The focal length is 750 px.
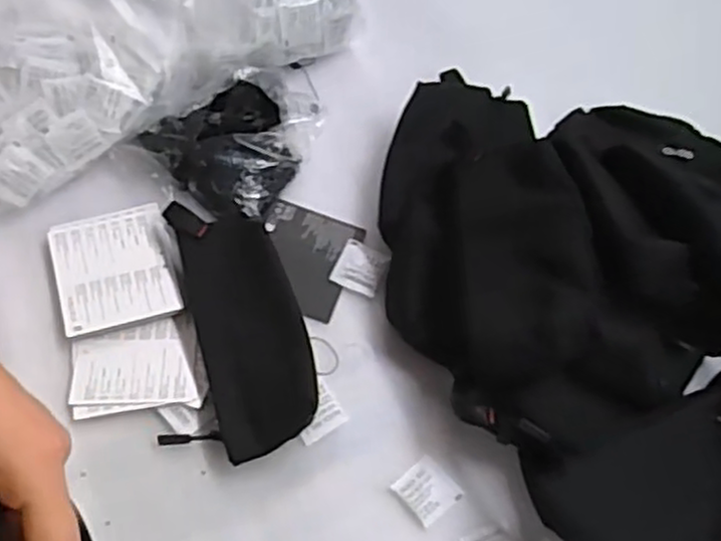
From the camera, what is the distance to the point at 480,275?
1.814 ft

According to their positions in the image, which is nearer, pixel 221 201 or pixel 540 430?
pixel 540 430

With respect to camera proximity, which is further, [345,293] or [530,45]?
[530,45]

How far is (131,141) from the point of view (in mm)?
652

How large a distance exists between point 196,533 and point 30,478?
0.292 metres

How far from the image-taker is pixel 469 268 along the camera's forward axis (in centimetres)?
55.8

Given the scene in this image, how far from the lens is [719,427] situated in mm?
580

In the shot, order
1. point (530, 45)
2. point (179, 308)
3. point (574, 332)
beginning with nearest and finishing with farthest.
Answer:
point (574, 332), point (179, 308), point (530, 45)

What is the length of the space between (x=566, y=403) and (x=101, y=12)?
495 mm

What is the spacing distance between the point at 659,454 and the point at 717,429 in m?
0.067

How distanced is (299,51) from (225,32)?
7.6 centimetres

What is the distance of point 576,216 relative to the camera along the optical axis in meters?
0.554

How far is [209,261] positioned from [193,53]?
0.677 feet

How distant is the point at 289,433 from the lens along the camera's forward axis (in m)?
0.548

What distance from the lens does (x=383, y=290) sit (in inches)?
25.30

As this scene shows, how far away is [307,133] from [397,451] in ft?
0.977

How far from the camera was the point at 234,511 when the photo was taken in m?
0.537

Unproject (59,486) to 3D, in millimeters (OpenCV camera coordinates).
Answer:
(-107, 76, 265)

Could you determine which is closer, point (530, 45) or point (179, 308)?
point (179, 308)

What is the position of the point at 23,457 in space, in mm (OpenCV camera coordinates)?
(-117, 65, 260)

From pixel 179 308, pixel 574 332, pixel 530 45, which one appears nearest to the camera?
pixel 574 332

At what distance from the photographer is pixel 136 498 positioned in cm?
53.5

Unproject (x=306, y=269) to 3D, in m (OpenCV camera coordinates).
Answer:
(-0.046, 0.000, 0.644)
